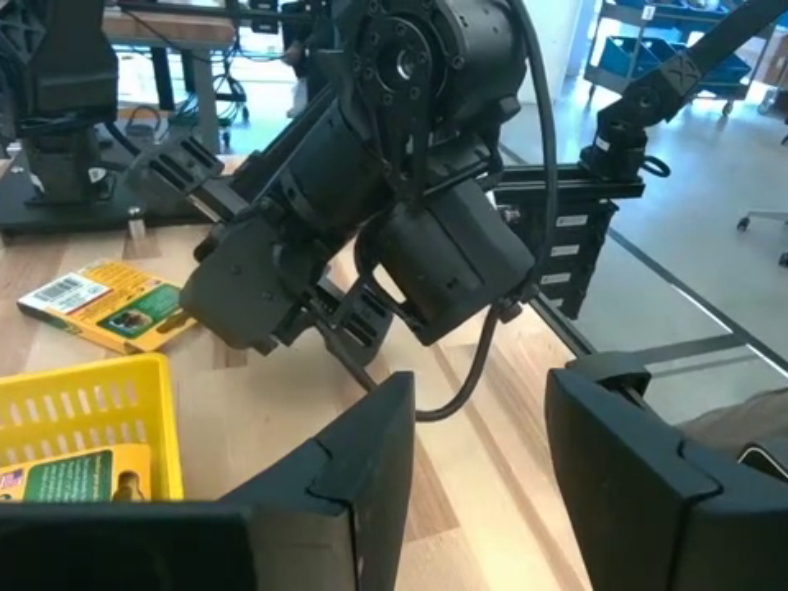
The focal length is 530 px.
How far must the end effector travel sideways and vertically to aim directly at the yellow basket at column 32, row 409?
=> 20.7 centimeters left; 8.0 centimeters down.
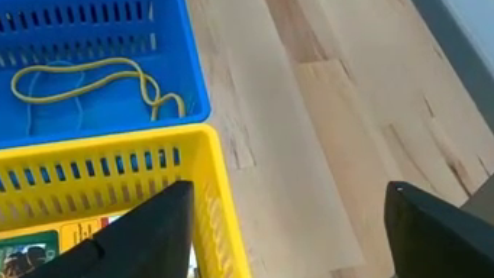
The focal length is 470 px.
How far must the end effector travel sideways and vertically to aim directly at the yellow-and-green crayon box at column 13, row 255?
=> 12.3 centimeters left; 8.6 centimeters down.
